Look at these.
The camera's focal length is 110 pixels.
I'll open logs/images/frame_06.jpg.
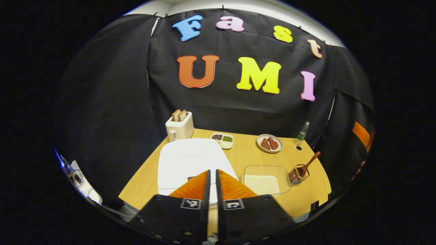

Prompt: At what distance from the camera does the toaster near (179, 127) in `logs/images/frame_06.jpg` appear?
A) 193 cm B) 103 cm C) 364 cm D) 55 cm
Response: D) 55 cm

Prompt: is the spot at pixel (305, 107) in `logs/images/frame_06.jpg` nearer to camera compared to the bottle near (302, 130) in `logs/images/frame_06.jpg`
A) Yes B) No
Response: B) No

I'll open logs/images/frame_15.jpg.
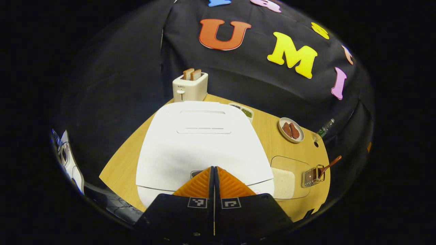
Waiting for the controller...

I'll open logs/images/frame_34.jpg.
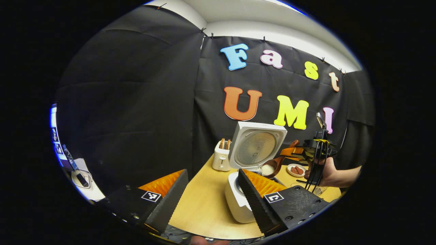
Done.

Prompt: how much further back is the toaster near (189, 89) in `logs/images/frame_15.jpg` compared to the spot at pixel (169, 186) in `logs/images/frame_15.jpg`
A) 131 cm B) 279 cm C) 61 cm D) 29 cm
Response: D) 29 cm

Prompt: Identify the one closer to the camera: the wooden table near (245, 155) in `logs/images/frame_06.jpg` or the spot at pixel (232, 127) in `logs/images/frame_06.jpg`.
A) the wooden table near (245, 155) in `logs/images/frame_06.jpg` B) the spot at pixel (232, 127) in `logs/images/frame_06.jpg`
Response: A) the wooden table near (245, 155) in `logs/images/frame_06.jpg`

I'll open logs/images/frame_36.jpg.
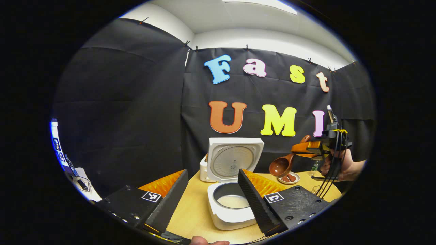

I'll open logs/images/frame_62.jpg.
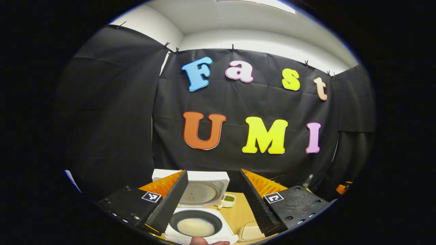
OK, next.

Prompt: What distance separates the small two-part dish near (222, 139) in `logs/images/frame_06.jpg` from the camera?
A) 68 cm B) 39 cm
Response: A) 68 cm

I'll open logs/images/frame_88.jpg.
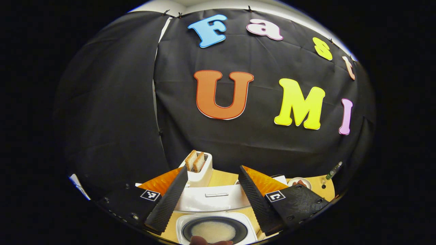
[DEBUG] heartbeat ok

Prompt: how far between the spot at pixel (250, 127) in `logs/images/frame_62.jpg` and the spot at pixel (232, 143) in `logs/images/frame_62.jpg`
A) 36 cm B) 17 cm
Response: B) 17 cm

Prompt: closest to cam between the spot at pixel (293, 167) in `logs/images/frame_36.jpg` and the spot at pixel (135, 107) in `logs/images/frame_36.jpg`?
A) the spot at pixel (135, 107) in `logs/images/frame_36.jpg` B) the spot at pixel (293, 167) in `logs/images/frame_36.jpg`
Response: A) the spot at pixel (135, 107) in `logs/images/frame_36.jpg`

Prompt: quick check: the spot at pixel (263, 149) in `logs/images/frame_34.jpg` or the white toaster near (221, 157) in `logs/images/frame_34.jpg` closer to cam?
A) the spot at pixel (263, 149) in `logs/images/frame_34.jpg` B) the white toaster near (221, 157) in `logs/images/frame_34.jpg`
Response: A) the spot at pixel (263, 149) in `logs/images/frame_34.jpg`

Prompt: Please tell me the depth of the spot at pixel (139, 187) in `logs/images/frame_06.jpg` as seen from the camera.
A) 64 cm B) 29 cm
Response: B) 29 cm

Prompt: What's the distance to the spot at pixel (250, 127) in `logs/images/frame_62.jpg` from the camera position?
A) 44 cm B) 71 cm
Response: B) 71 cm

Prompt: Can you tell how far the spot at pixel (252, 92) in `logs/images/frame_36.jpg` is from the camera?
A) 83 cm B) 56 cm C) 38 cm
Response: A) 83 cm

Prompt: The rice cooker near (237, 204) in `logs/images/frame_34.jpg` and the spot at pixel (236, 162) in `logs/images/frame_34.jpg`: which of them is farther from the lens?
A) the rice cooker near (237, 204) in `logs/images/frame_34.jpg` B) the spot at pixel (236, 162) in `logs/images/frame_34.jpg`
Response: B) the spot at pixel (236, 162) in `logs/images/frame_34.jpg`

